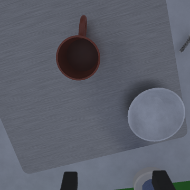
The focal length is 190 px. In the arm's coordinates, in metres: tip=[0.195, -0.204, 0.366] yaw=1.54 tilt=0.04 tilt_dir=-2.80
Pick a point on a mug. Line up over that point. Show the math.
Mug: pixel (78, 55)
Spot straight below the gripper: (100, 75)
Error right in the image ~ -0.048 m
Error up in the image ~ 0.046 m
Image right, in the arm's axes = (cos(yaw), sin(yaw)) = (cos(1.54), sin(1.54)) = (0.031, 1.000)
Image up, in the arm's axes = (-sin(yaw), cos(yaw)) = (-1.000, 0.031)
Move = error right * image right + error up * image up = -0.048 * (0.031, 1.000) + 0.046 * (-1.000, 0.031) = (-0.047, -0.047) m
Target = tip + move = (0.195, -0.204) + (-0.047, -0.047) = (0.148, -0.251) m
Length of the move = sqrt((-0.047)**2 + (-0.047)**2) = 0.066 m
Already lined up (within 0.02 m)? 0.066 >= 0.02, so no
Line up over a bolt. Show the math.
Bolt: pixel (187, 42)
Spot straight below the gripper: (100, 75)
Error right in the image ~ 0.179 m
Error up in the image ~ 0.070 m
Image right, in the arm's axes = (cos(yaw), sin(yaw)) = (cos(1.54), sin(1.54)) = (0.031, 1.000)
Image up, in the arm's axes = (-sin(yaw), cos(yaw)) = (-1.000, 0.031)
Move = error right * image right + error up * image up = 0.179 * (0.031, 1.000) + 0.070 * (-1.000, 0.031) = (-0.064, 0.181) m
Target = tip + move = (0.195, -0.204) + (-0.064, 0.181) = (0.131, -0.023) m
Length of the move = sqrt((-0.064)**2 + 0.181**2) = 0.192 m
Already lined up (within 0.02 m)? 0.192 >= 0.02, so no
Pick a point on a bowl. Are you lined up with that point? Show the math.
Bowl: pixel (156, 114)
Spot straight below the gripper: (100, 75)
Error right in the image ~ 0.128 m
Error up in the image ~ -0.091 m
Image right, in the arm's axes = (cos(yaw), sin(yaw)) = (cos(1.54), sin(1.54)) = (0.031, 1.000)
Image up, in the arm's axes = (-sin(yaw), cos(yaw)) = (-1.000, 0.031)
Move = error right * image right + error up * image up = 0.128 * (0.031, 1.000) + (-0.091) * (-1.000, 0.031) = (0.095, 0.125) m
Target = tip + move = (0.195, -0.204) + (0.095, 0.125) = (0.290, -0.079) m
Length of the move = sqrt(0.095**2 + 0.125**2) = 0.157 m
Lined up (within 0.02 m)? 0.157 >= 0.02, so no
